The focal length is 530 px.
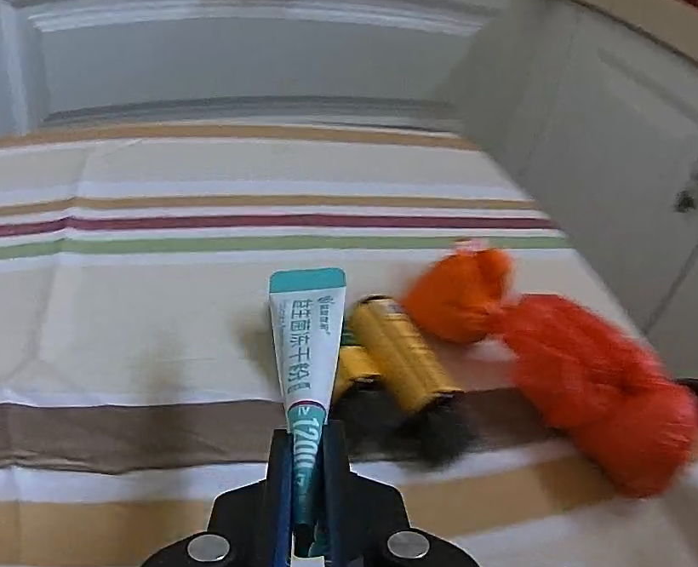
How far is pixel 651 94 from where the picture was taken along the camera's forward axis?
55.9cm

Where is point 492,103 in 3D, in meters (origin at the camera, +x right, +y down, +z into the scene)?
(0.235, -0.292, 0.790)

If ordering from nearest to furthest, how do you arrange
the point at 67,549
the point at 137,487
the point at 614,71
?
the point at 67,549
the point at 137,487
the point at 614,71

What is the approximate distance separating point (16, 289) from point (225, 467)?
13.3 centimetres

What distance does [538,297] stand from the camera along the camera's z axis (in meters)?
0.199

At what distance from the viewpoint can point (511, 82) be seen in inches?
30.29

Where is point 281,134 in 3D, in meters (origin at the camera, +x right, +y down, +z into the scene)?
(-0.047, -0.107, 0.359)

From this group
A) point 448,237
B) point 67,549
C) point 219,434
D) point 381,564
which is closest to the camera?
point 381,564

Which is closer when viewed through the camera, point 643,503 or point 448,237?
point 643,503

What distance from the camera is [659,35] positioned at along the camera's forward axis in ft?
1.664

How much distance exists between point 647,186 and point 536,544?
585 mm

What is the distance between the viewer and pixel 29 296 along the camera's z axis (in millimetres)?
203

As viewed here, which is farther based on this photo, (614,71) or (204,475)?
(614,71)

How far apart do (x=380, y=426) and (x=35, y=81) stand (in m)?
0.612

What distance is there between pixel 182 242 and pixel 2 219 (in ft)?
0.359

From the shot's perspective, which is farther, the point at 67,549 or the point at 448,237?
the point at 448,237

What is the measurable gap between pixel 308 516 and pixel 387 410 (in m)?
0.081

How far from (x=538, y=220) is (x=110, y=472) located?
0.943 feet

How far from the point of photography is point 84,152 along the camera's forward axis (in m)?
0.304

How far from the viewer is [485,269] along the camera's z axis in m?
0.215

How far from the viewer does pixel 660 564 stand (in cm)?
15.4

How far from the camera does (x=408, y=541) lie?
2.87 inches

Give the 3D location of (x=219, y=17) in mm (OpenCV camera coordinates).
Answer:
(-151, -328, 565)
